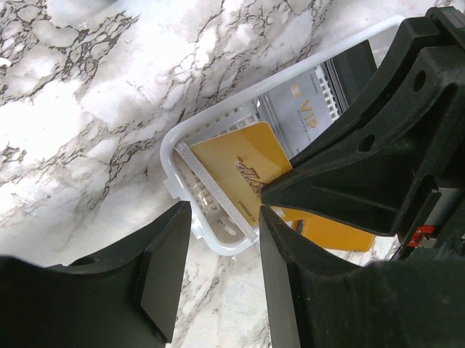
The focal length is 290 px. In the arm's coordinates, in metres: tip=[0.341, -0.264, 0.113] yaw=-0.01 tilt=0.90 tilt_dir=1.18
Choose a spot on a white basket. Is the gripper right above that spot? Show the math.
White basket: pixel (237, 105)
Where the gripper would land: (192, 200)
Gap right in the image ≈ 0.040 m
Gap up in the image ≈ 0.069 m
Image right, in the arm's axes = (cos(yaw), sin(yaw)) = (cos(-0.01), sin(-0.01)) = (1.000, -0.010)
Image up, in the arm's axes = (-sin(yaw), cos(yaw)) = (0.010, 1.000)
Move = gap right × image right + gap up × image up = 0.040 × (1.000, -0.010) + 0.069 × (0.010, 1.000) = (0.041, 0.069) m
New position = tip + move = (0.341, -0.264) + (0.041, 0.069) = (0.382, -0.195) m
Distance to move = √(0.041² + 0.069²) = 0.080 m
Lined up (within 0.02 m)? 0.080 ≥ 0.02, so no
